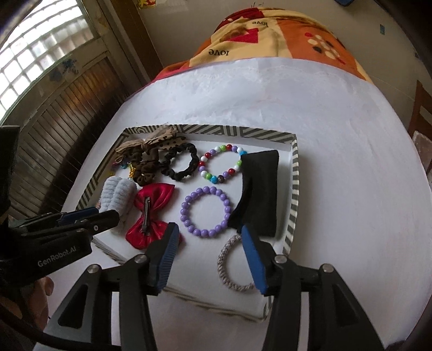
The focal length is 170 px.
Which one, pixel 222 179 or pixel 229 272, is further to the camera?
pixel 222 179

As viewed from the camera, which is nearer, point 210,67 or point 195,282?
point 195,282

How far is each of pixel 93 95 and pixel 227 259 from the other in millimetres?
632

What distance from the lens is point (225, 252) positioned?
6.84 inches

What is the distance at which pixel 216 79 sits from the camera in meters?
0.313

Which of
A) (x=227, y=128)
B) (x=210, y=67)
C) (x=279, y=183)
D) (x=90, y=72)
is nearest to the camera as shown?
(x=279, y=183)

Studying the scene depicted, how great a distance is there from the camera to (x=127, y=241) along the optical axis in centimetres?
20.6

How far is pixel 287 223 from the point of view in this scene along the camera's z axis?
0.532 ft

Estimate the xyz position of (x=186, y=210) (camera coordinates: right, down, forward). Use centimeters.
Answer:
(-2.8, 3.3, 21.3)

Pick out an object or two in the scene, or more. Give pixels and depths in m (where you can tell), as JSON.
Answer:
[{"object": "striped-rim tray", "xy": [295, 189], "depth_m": 0.165}, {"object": "red bow clip", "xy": [153, 197], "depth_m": 0.221}, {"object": "woven lilac bracelet", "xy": [222, 259]}, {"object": "purple bead bracelet", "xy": [199, 232]}]

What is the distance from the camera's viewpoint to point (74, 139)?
39.2 centimetres

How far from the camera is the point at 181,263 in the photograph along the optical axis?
183 mm

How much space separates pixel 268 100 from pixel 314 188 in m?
0.187

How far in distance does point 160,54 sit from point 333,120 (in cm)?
76.6

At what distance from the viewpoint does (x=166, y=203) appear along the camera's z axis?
228 millimetres

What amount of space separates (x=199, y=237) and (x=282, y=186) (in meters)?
0.124

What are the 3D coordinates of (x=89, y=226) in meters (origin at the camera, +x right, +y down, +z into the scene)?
(-0.105, 0.038, 0.115)

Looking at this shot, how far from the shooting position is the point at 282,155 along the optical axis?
0.226 meters
